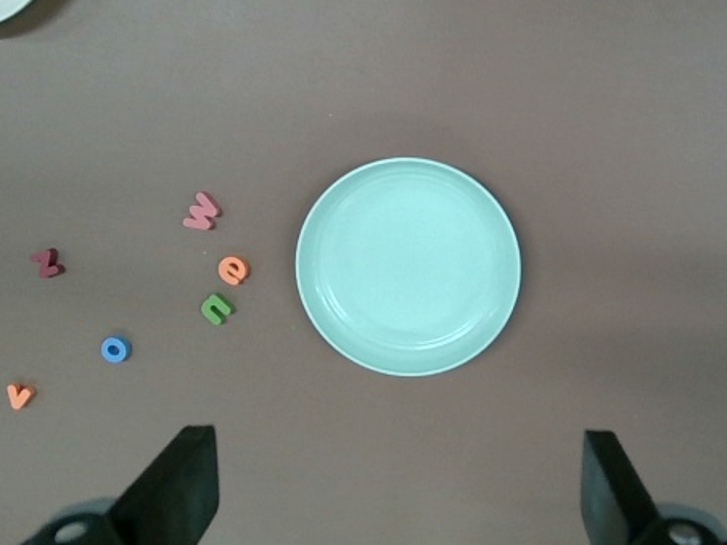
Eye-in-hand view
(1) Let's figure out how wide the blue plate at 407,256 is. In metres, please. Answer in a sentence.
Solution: The blue plate at 407,256 has a width of 0.198 m.
